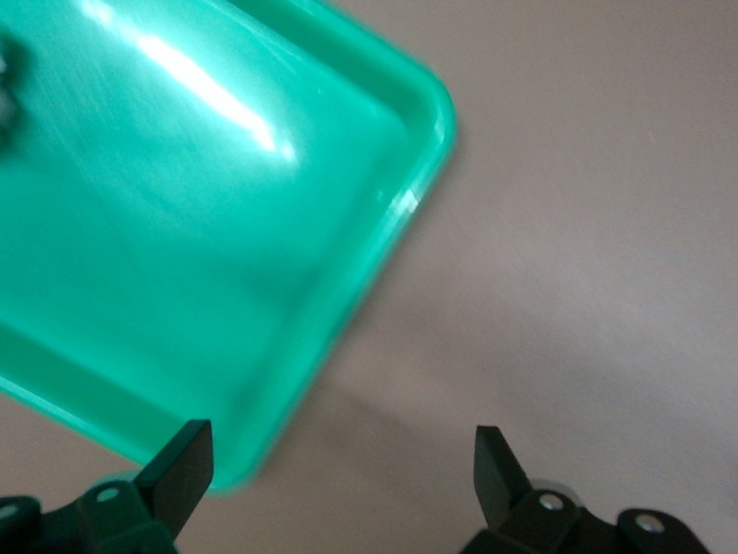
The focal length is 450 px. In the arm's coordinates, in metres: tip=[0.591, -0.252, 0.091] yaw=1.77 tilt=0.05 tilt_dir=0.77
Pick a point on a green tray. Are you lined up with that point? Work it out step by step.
Green tray: at (219, 164)
Going straight down, the gripper lands at: (350, 368)
Error right in the image: about -0.066 m
Error up in the image: about 0.115 m
Image right, in the arm's axes = (cos(yaw), sin(yaw)) = (cos(1.77), sin(1.77)) = (-0.198, 0.980)
Image up, in the arm's axes = (-sin(yaw), cos(yaw)) = (-0.980, -0.198)
Move = error right * image right + error up * image up = -0.066 * (-0.198, 0.980) + 0.115 * (-0.980, -0.198) = (-0.100, -0.087) m
New position = tip + move = (0.591, -0.252) + (-0.100, -0.087) = (0.491, -0.339) m
Distance to move = sqrt((-0.100)^2 + (-0.087)^2) = 0.133 m
Lined up (within 0.02 m)? 0.133 >= 0.02, so no
